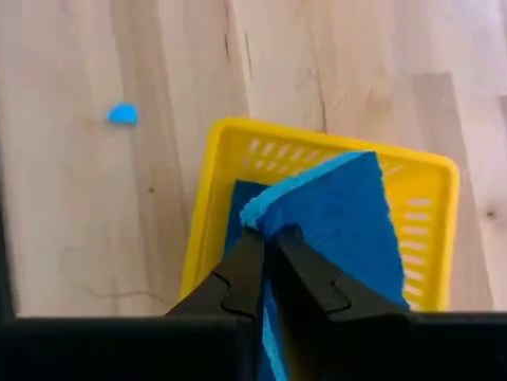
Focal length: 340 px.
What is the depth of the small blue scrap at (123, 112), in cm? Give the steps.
Real span ≈ 1.6 cm
Endpoints: (109, 112), (138, 114)
Span in the image = √((138 - 109)² + (114 - 112)²) = 29 px
Depth = focal length · real span / span in the image = 340 · 1.6 / 29 = 18.8 cm
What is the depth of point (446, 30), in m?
0.23
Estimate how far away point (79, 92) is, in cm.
19.9
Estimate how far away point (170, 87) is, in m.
0.20
